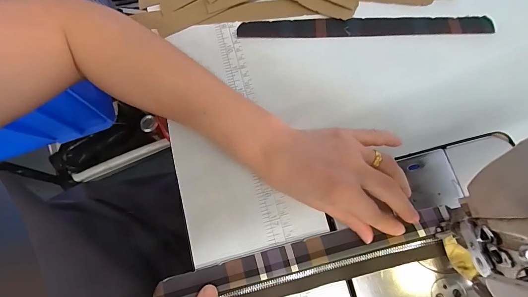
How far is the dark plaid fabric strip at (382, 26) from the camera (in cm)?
30.9
